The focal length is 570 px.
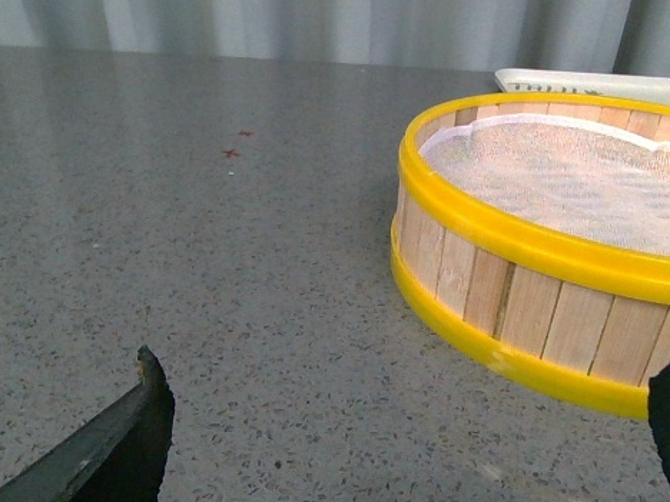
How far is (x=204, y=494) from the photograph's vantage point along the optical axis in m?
0.178

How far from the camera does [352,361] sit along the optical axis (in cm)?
23.6

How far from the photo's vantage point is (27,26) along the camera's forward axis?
2.435 ft

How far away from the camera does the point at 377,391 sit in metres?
0.221

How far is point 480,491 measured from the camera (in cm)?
18.1

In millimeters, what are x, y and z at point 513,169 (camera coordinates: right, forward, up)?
(109, 349, 50)

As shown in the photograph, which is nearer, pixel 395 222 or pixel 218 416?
pixel 218 416

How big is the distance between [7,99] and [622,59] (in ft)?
2.347

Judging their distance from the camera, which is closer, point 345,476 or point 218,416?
point 345,476

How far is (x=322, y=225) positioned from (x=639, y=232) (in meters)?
0.172

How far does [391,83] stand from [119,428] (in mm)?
625

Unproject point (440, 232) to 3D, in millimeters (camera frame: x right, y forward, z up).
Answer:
(44, 236, 8)

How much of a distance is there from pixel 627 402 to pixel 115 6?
2.397 ft

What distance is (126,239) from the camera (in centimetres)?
32.1

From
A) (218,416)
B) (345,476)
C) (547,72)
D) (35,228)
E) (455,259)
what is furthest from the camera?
(547,72)

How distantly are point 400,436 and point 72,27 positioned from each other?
2.452 feet

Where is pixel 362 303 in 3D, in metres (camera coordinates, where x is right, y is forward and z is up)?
(0.014, 0.273, -0.025)

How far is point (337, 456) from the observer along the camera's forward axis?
19.2 centimetres

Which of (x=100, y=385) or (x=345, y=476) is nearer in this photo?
(x=345, y=476)

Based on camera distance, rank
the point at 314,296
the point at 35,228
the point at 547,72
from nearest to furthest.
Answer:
the point at 314,296, the point at 35,228, the point at 547,72

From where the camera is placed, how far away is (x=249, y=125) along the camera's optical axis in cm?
50.4

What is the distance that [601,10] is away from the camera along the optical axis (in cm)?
68.4

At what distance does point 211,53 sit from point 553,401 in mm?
668
